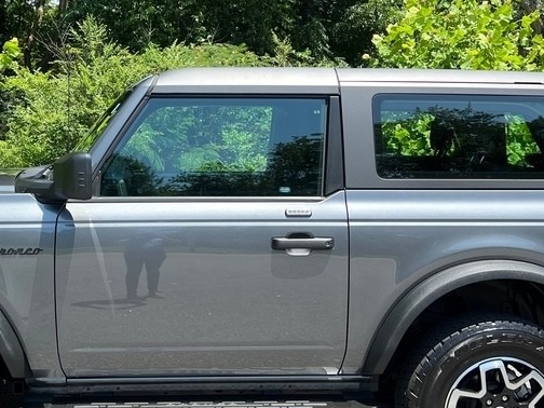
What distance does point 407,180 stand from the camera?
369cm

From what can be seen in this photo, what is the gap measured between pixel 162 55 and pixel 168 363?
690cm

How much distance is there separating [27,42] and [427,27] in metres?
12.4

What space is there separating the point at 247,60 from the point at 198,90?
672 cm

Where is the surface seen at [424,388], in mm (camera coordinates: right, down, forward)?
(636, 768, 3610)

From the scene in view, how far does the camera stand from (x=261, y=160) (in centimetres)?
368

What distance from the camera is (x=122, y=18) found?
1433cm

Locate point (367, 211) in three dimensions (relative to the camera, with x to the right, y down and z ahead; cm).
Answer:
(41, 3, 360)

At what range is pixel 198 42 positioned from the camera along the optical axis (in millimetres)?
13988

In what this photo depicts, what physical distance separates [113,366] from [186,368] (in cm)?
31

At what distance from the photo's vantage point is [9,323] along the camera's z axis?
3.46 metres

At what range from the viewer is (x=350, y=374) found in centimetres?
370

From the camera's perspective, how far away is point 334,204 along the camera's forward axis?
361 centimetres

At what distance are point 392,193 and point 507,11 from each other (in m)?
5.13

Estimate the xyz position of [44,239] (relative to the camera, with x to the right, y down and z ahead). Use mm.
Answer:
(-961, 149, 3435)

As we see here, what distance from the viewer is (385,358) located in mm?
3620

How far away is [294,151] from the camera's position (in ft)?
12.1

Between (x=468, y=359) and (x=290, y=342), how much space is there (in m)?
0.75
